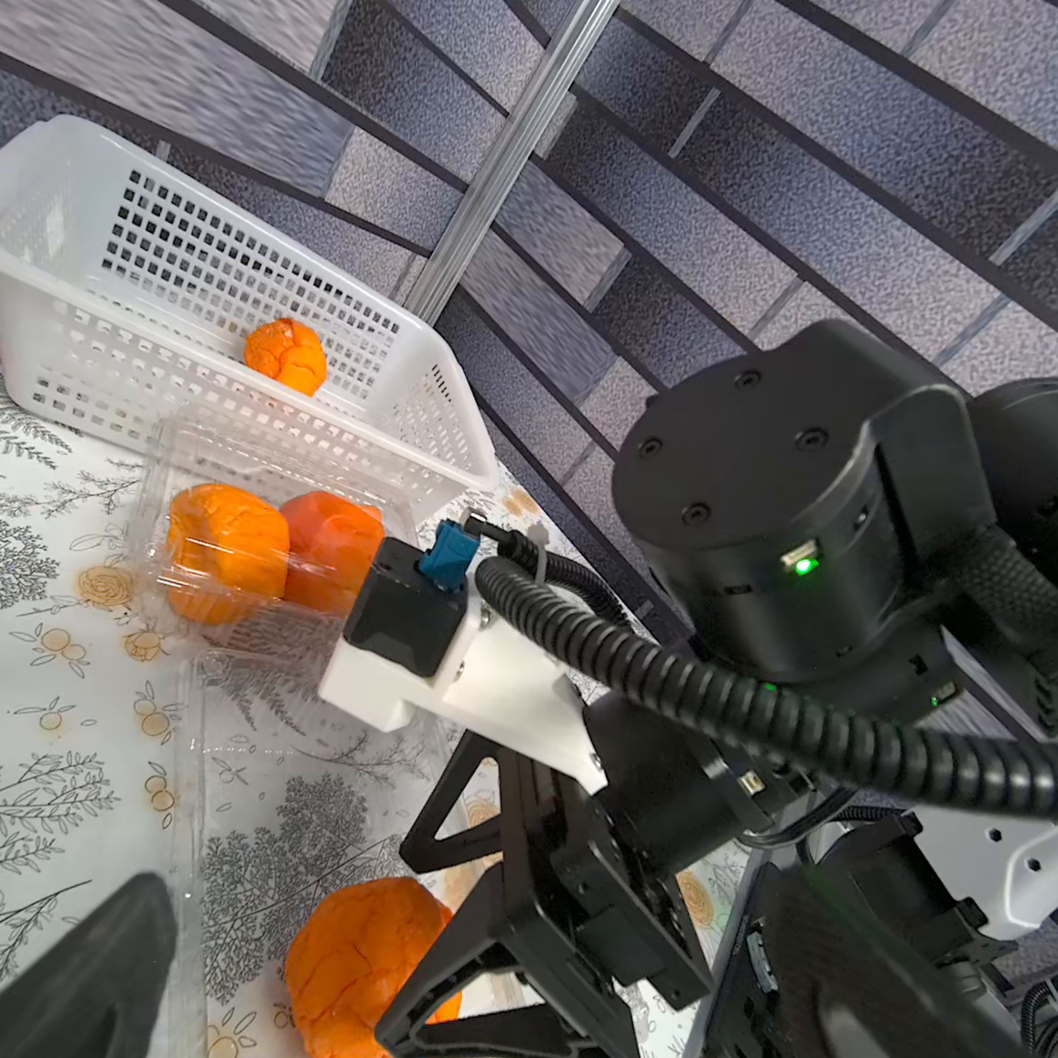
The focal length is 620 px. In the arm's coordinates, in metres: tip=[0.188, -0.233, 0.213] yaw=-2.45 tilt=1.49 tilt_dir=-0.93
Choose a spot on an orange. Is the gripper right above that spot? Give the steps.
Orange: at (226, 528)
Where the gripper would land: below the picture
Gap right in the picture ≈ -0.066 m
Gap up in the picture ≈ 0.231 m
Picture right, in the arm's axes = (cos(yaw), sin(yaw)) = (cos(-2.45), sin(-2.45)) = (-0.770, -0.638)
Picture up, in the arm's axes = (-sin(yaw), cos(yaw)) = (0.638, -0.770)
Move = gap right * picture right + gap up * picture up = -0.066 * (-0.770, -0.638) + 0.231 * (0.638, -0.770) = (0.198, -0.136) m
Target = tip + move = (0.188, -0.233) + (0.198, -0.136) = (0.386, -0.369) m
Length of the move = sqrt(0.198^2 + (-0.136)^2) = 0.240 m
Lined up (within 0.02 m)? 0.240 >= 0.02, so no
